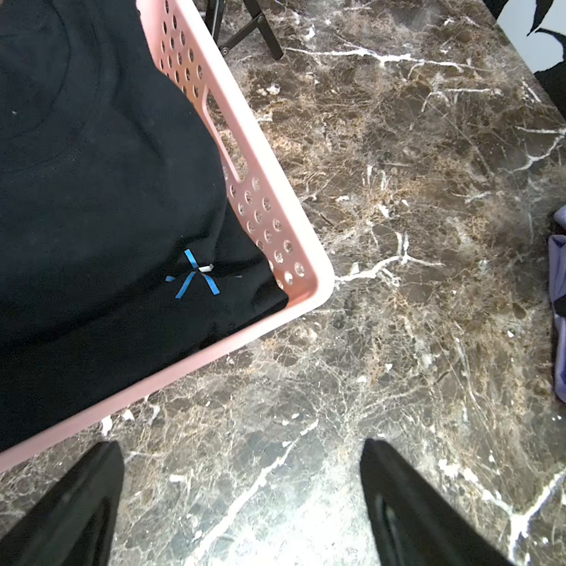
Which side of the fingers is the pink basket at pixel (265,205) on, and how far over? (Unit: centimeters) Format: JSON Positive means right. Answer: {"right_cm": 1.5}
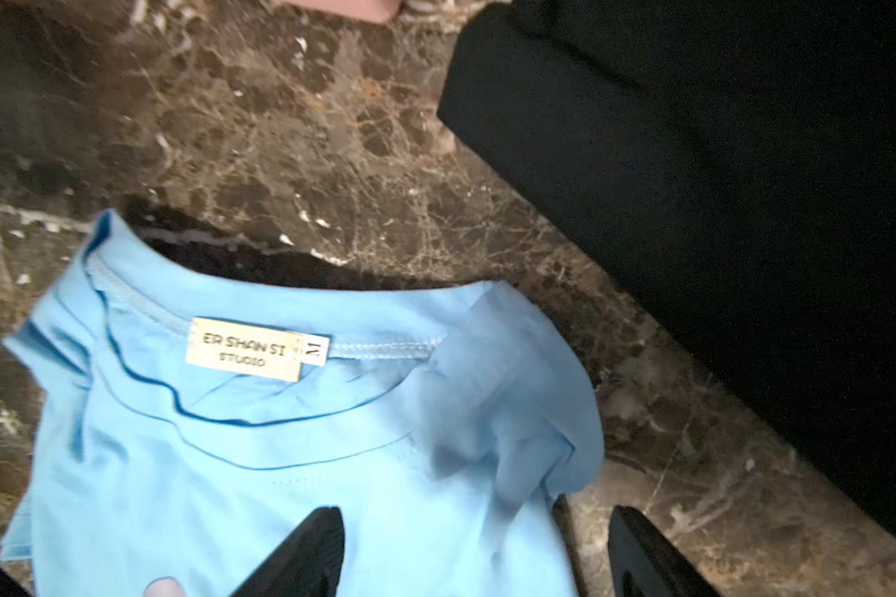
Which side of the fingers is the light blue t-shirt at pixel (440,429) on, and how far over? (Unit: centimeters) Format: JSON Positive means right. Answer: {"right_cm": -1.1}
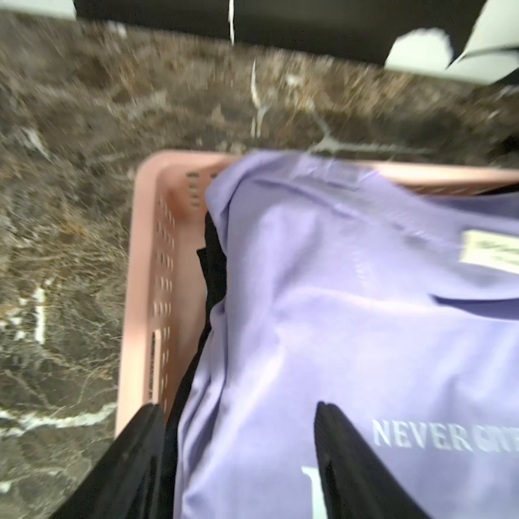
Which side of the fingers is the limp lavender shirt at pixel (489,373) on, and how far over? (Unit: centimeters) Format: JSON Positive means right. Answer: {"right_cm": 13.9}
